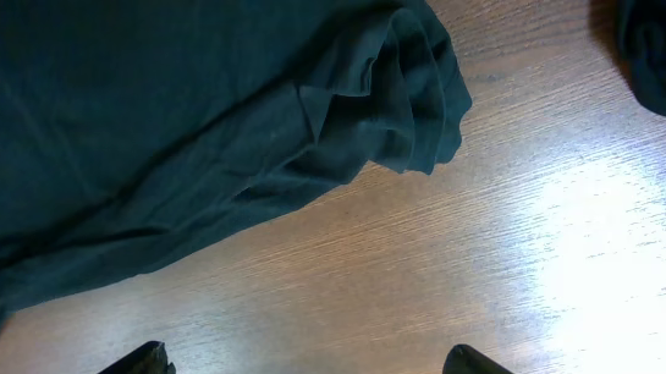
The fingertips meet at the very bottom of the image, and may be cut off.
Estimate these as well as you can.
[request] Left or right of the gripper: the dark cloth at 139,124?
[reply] left
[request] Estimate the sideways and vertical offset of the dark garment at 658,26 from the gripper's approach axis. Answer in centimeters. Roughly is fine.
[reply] 19 cm right / 8 cm up
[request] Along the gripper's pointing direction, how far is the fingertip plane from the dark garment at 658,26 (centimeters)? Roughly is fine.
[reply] 17 cm
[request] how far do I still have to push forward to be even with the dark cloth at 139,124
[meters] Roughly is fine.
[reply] 0.23 m
